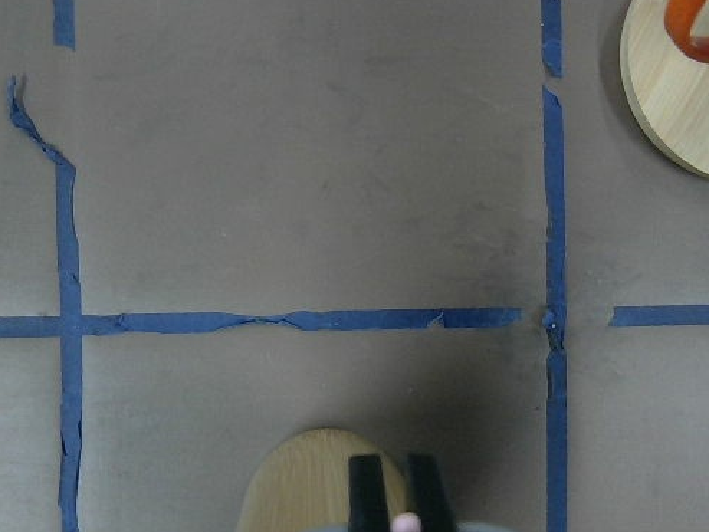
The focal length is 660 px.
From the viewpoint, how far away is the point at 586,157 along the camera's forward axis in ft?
1.081

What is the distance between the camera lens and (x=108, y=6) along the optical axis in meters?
0.317

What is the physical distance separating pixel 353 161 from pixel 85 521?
21.8cm

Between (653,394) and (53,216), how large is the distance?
0.308m

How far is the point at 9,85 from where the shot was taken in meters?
0.315

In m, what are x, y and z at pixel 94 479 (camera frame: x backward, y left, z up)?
(-0.324, 0.126, -0.104)

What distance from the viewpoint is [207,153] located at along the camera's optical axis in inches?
12.65

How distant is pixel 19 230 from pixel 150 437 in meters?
0.118

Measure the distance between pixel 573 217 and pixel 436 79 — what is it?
0.096 m

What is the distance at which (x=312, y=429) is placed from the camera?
32.7cm

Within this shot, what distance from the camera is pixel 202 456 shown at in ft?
1.068

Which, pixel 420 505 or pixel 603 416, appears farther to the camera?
pixel 603 416

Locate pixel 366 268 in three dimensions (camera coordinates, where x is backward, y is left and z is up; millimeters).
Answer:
(-326, -6, -1)

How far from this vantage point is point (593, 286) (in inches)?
13.06

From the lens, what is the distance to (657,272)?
1.093ft

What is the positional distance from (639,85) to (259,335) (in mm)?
219

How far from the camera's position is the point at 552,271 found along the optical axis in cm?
33.1

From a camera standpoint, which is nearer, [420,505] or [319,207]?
[420,505]

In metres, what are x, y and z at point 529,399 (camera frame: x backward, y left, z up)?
(-0.332, -0.087, -0.066)

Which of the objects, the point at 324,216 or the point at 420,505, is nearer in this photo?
the point at 420,505

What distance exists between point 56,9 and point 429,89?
7.25 inches
